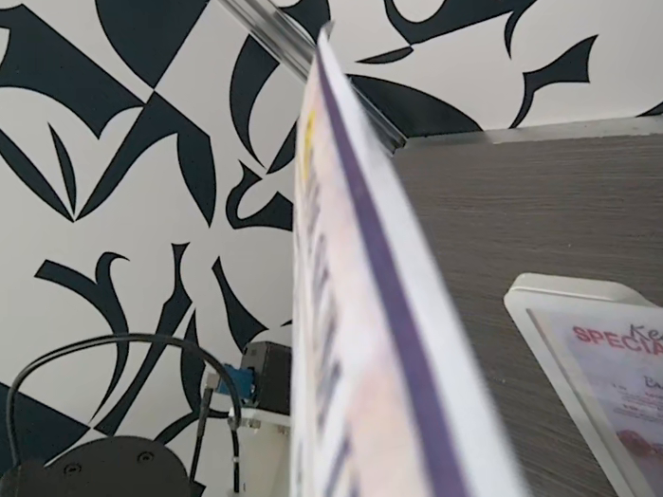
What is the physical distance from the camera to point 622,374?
0.912ft

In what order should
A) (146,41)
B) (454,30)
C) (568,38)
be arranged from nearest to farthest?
(568,38), (454,30), (146,41)

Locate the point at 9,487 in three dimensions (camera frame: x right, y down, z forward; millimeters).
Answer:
(-119, 81, 238)

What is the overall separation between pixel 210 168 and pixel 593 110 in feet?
1.383

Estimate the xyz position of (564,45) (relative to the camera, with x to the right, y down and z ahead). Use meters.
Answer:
(0.211, -0.174, 0.572)

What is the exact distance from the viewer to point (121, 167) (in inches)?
27.12

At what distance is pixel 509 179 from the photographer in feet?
2.165

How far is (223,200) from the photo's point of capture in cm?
76.1

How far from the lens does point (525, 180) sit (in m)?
0.640

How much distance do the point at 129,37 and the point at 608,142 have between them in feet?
1.642

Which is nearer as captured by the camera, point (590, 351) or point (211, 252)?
point (590, 351)

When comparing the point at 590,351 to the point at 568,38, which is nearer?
the point at 590,351

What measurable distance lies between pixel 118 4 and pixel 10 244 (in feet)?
0.858

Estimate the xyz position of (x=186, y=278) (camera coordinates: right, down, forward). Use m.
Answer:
(-0.171, 0.030, 0.744)

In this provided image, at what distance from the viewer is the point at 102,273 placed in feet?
2.263

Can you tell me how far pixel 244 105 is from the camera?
764 millimetres

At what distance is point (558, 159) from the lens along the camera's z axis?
624 mm

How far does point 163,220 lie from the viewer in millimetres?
721

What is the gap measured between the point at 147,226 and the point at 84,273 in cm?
8.1

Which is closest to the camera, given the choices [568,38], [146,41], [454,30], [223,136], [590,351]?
[590,351]

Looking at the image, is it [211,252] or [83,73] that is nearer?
[83,73]

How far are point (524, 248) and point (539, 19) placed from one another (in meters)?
0.194

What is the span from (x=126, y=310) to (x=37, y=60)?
0.870 feet
